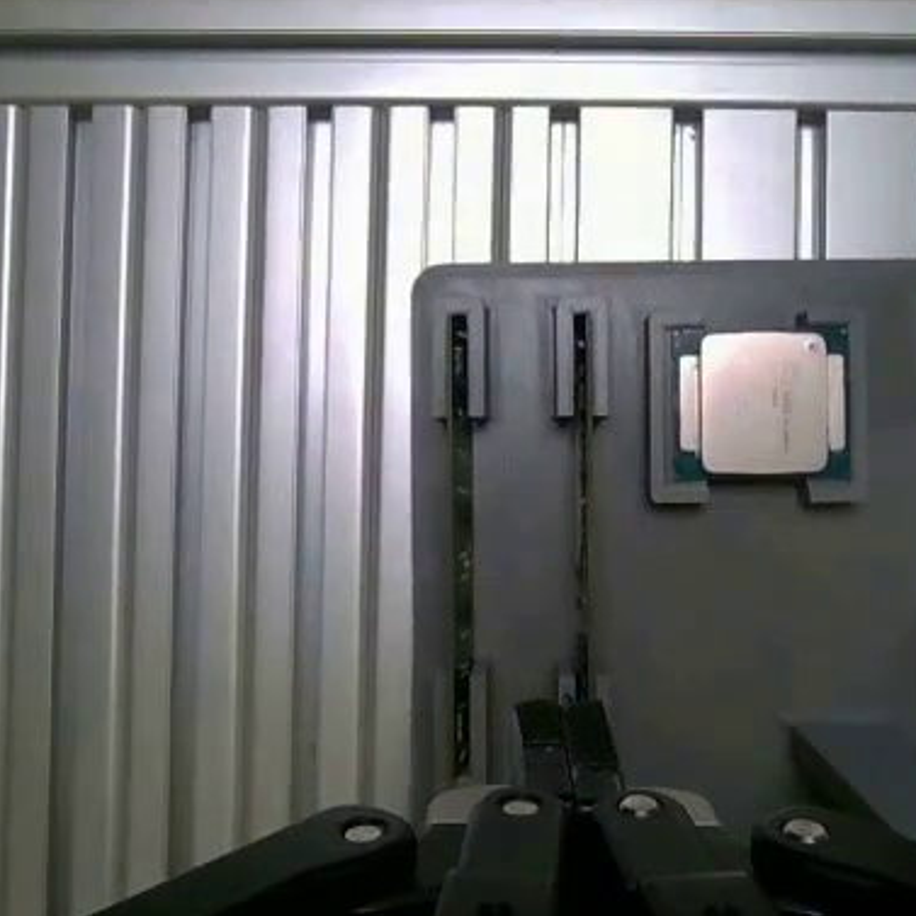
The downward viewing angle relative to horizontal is 86 degrees.
